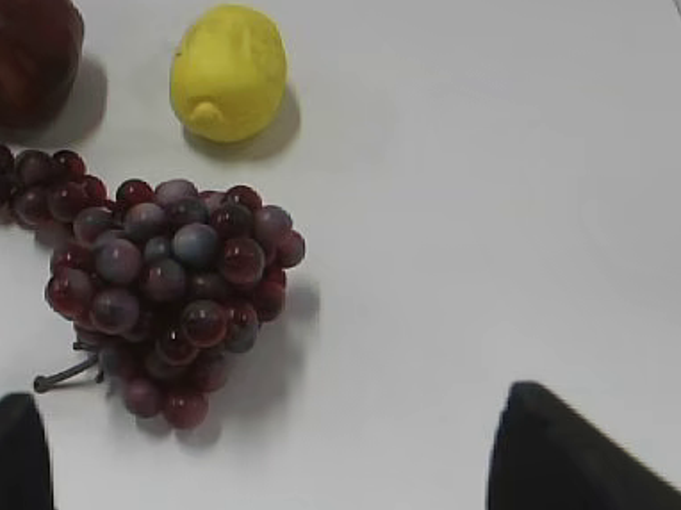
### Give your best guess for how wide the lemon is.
About 6.2 centimetres.

